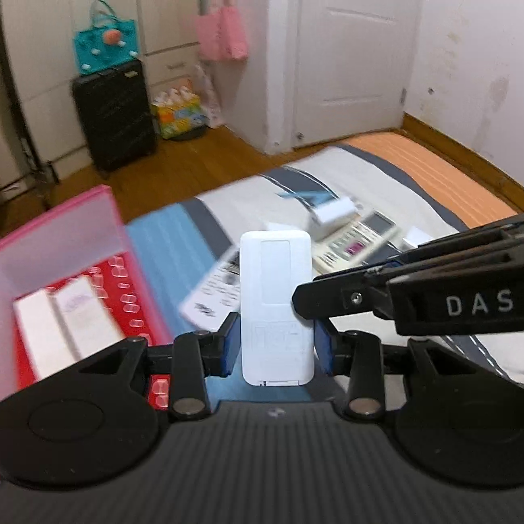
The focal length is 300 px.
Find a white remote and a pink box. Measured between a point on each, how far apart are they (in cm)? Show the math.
White remote: pixel (275, 298), depth ≈ 15.8 cm
Pink box: pixel (50, 242), depth ≈ 30.5 cm
Difference in the image plane ≈ 29.0 cm
Depth difference = 30.5 − 15.8 = 14.7 cm
Distance = √(difference in the image plane² + depth difference²) = √(29.0² + 14.7²) = 32.5 cm
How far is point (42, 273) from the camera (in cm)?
31.5
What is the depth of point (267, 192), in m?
0.485
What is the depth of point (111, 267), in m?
0.352
